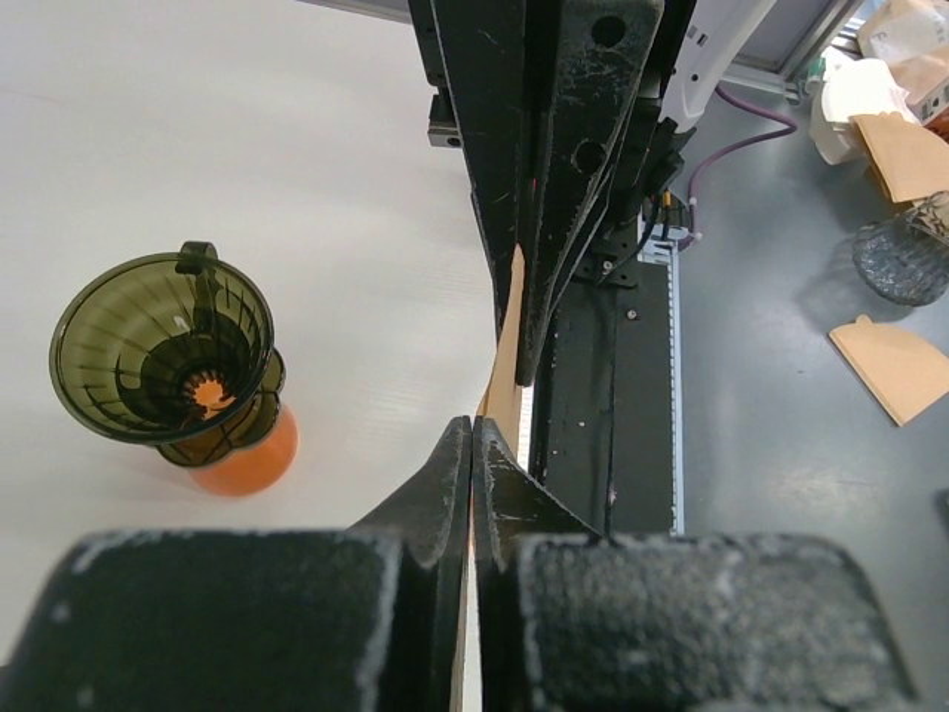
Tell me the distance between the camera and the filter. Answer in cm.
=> 33.9 centimeters.
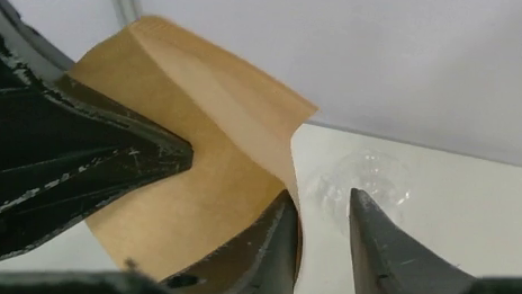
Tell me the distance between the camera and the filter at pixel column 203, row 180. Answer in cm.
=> 17.7 centimeters.
